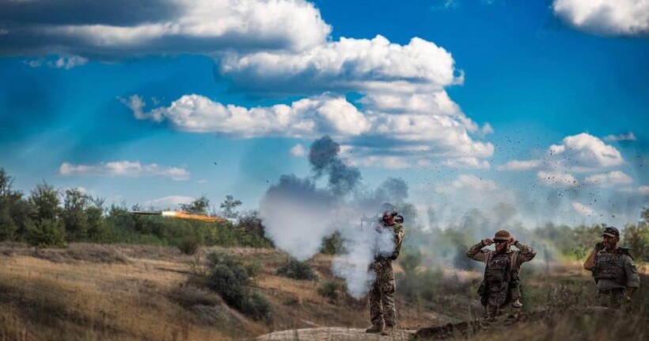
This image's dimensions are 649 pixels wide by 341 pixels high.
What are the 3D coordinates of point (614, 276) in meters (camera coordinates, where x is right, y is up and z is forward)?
(5.02, -1.83, 15.27)

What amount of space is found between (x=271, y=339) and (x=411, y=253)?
38.3m

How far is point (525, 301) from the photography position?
124 feet

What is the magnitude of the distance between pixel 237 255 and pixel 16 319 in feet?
113

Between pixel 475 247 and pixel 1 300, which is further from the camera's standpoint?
pixel 1 300

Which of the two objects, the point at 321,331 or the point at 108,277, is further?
the point at 108,277

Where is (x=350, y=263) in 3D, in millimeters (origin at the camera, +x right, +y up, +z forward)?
(552, -1997, 18938)

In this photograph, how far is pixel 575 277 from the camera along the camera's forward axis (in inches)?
1294

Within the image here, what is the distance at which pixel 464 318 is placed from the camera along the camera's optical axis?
138ft

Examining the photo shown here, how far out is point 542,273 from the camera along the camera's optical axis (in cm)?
4209

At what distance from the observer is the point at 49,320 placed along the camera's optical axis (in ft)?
101

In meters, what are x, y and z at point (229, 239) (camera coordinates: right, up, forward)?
(-7.67, -5.56, 71.56)

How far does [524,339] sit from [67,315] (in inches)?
934

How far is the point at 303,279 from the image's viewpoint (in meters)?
53.4

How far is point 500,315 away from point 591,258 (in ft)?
7.40

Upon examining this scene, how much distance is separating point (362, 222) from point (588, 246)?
107 ft

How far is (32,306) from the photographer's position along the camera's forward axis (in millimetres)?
31297

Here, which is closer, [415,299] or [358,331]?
[358,331]

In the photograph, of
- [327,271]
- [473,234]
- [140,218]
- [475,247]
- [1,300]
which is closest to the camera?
[475,247]

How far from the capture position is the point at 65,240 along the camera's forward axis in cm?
5441

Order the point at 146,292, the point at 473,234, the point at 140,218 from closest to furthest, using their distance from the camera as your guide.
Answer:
the point at 146,292 → the point at 473,234 → the point at 140,218

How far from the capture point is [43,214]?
58438mm

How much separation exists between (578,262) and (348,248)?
82.5 ft
